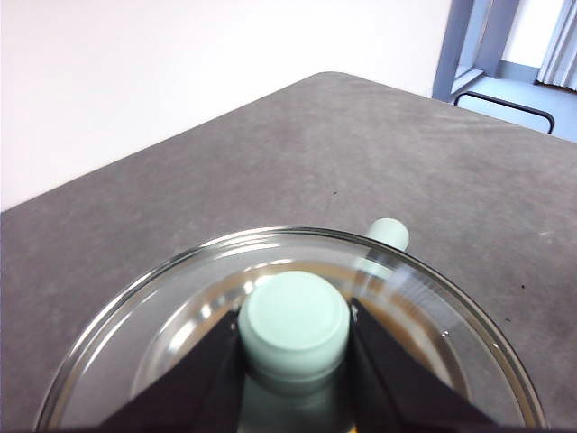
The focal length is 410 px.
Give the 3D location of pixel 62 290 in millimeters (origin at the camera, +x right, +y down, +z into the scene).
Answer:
(-232, 74, 410)

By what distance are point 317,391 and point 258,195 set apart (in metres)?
0.446

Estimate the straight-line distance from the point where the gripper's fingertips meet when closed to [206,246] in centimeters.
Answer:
5.7

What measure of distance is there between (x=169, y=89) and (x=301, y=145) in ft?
0.707

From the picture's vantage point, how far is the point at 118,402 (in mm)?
138

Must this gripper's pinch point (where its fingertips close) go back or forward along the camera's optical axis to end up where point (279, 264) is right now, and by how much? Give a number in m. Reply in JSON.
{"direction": "forward", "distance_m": 0.037}

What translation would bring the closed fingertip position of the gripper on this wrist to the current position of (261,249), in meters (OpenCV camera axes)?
(-0.014, -0.013, 0.041)

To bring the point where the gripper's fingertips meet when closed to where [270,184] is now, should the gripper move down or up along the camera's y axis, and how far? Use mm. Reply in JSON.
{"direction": "up", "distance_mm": 71}

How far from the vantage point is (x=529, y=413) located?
0.127m

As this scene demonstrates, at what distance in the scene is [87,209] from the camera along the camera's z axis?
0.508 meters

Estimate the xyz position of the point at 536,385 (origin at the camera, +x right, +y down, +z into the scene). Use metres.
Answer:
(0.201, 0.141, 0.342)

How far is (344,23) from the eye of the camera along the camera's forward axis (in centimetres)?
86.5

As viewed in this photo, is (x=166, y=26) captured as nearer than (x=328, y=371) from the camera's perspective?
No

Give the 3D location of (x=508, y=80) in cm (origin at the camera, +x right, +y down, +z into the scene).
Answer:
(153.7, -98.5, 297.6)

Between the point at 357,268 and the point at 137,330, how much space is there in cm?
8.8

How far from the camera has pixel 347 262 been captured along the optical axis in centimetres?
17.2

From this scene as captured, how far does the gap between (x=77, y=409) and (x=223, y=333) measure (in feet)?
0.233

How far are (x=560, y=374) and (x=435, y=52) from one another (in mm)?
1144

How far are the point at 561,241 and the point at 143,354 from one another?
1.618ft

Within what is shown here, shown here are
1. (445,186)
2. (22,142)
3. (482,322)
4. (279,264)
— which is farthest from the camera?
(445,186)

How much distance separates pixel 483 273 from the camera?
439 mm

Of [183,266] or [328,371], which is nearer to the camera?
[328,371]

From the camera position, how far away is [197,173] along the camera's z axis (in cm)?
57.4

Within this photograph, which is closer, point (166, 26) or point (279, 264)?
point (279, 264)

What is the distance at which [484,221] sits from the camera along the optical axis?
0.505m

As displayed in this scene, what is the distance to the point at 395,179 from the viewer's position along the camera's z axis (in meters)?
0.574

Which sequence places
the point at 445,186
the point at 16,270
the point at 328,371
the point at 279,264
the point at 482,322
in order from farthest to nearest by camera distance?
the point at 445,186
the point at 16,270
the point at 279,264
the point at 482,322
the point at 328,371
